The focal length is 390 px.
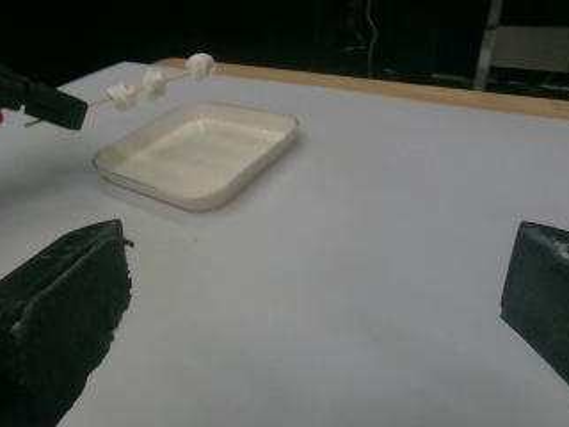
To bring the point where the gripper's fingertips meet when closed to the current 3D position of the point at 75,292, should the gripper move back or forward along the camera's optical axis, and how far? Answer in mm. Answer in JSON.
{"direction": "back", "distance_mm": 46}

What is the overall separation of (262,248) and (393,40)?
69.56 inches

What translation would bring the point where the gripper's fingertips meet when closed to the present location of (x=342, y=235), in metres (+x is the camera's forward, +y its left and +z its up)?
(0.144, -0.032, -0.008)

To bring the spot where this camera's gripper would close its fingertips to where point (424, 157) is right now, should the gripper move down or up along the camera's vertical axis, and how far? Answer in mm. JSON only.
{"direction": "up", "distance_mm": 53}

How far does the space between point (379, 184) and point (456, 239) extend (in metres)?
0.076

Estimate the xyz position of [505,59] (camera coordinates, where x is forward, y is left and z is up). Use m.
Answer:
(1.503, -0.855, 0.595)

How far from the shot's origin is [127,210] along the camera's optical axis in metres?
0.302

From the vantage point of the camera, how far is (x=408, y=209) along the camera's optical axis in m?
0.272

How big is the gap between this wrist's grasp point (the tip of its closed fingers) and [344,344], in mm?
101

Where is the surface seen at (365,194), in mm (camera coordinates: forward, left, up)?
(289, -60, 14)

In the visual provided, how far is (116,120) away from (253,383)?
0.384m

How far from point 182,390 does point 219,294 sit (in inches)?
2.30

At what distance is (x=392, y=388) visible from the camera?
0.566 ft

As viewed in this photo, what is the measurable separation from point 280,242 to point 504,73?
169.5cm

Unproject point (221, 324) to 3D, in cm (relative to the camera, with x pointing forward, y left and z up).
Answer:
(20.8, 3.4, -6.0)

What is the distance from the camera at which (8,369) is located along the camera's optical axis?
55mm

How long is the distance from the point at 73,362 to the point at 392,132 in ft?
1.122

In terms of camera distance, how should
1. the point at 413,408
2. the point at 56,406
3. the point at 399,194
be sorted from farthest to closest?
the point at 399,194, the point at 413,408, the point at 56,406

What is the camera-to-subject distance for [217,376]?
0.185 m

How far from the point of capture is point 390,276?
8.84 inches

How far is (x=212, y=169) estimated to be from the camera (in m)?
0.337

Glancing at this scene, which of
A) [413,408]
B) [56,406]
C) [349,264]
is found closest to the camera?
[56,406]

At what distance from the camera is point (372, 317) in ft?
0.666

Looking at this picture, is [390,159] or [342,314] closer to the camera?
[342,314]

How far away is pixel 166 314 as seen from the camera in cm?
21.8

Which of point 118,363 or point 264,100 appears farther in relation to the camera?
point 264,100

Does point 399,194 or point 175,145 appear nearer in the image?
point 399,194
